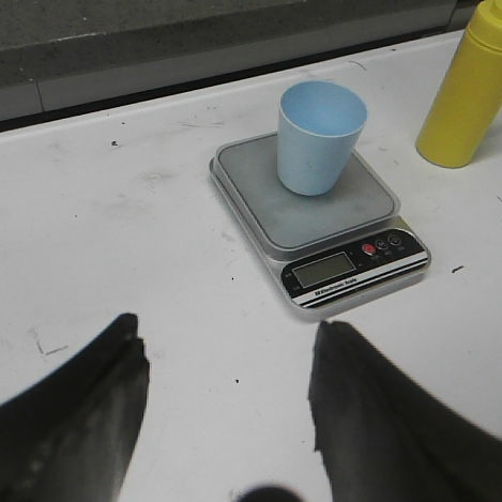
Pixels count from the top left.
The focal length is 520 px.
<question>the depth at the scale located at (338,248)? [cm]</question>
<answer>47.3 cm from the camera.</answer>
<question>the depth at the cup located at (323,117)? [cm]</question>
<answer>47.6 cm from the camera.</answer>
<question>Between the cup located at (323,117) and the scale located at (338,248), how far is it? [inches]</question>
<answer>Estimated: 4.7 in.</answer>
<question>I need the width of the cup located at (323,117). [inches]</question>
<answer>Best guess: 2.6 in.</answer>
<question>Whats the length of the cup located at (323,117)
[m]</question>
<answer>Around 0.100 m long.</answer>
